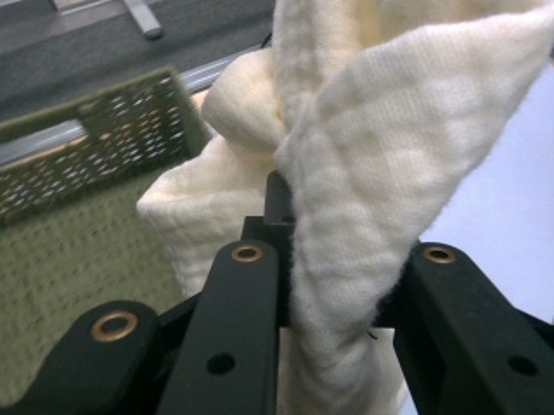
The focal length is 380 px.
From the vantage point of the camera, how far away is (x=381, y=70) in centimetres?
6.2

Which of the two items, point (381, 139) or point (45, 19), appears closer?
point (381, 139)

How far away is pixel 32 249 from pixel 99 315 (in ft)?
1.215

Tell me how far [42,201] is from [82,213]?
0.136 ft

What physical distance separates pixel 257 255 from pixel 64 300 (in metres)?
0.338

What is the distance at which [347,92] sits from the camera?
68mm

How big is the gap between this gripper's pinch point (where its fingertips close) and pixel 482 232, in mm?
364

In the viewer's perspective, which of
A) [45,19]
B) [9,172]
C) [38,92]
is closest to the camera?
[9,172]

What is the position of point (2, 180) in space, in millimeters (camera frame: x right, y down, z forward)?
(-244, -24, 346)

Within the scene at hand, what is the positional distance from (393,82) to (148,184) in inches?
15.06

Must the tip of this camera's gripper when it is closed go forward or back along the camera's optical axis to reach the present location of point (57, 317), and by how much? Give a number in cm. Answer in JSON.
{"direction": "forward", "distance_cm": 23.3}

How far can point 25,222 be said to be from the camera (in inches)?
15.05

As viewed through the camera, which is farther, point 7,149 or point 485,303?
point 7,149

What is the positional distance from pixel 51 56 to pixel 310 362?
162.8cm

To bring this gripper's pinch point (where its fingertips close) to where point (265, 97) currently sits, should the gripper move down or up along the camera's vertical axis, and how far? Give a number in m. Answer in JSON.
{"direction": "up", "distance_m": 0.036}

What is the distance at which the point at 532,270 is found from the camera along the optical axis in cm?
38.7

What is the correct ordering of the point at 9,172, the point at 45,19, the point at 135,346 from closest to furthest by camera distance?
the point at 135,346 < the point at 9,172 < the point at 45,19

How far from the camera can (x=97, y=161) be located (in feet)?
1.261

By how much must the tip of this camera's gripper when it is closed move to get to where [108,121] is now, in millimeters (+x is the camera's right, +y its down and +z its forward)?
(-169, -80, 240)

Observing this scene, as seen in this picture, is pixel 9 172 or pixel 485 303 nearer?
pixel 485 303

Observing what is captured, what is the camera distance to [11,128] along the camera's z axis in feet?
1.010

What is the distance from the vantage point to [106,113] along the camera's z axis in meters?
0.341

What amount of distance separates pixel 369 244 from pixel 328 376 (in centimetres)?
3.5

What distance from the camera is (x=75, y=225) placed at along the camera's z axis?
0.384 m

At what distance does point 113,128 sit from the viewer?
0.360 meters

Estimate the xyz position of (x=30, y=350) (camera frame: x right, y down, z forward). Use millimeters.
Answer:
(-210, 122, 330)

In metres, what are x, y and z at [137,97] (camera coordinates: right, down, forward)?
(-0.125, -0.099, 0.344)
